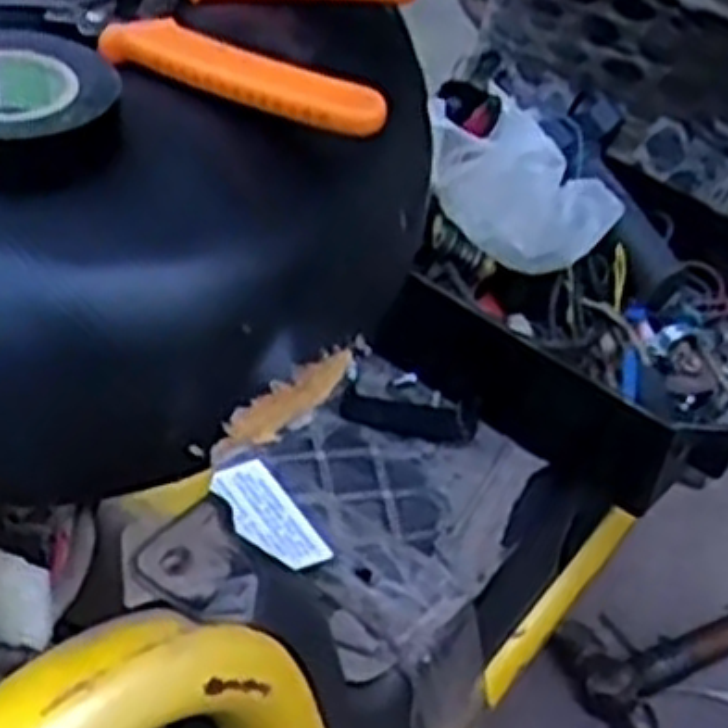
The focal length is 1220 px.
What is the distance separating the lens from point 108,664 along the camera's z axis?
0.405m

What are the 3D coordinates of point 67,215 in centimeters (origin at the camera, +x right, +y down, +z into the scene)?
(-8.0, -4.0, 33.0)

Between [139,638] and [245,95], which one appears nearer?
[245,95]

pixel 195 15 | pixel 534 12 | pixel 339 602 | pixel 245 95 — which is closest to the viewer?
pixel 245 95

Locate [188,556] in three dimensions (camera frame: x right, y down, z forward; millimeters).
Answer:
(-68, 74, 466)

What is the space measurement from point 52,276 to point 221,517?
193mm

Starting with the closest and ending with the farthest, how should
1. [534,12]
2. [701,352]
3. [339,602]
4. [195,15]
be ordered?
[195,15] → [339,602] → [701,352] → [534,12]

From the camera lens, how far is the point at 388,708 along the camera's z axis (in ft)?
2.089

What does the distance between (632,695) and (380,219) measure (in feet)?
2.302

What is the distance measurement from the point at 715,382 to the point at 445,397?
0.171 meters

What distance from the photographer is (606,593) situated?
1086mm

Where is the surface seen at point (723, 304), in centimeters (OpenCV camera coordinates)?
(23.8, -3.9, 81.7)

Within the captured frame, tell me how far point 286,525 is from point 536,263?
21.2 cm

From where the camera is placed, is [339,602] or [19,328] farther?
[339,602]

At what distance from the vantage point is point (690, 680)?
1.030m

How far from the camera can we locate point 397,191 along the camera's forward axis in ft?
1.381

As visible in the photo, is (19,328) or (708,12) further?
(708,12)

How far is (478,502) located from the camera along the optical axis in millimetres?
717

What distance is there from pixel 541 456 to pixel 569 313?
93mm

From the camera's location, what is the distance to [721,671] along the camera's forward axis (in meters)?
1.032

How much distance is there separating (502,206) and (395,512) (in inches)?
7.38

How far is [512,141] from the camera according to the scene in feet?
2.320

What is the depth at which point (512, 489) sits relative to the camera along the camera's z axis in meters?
0.724
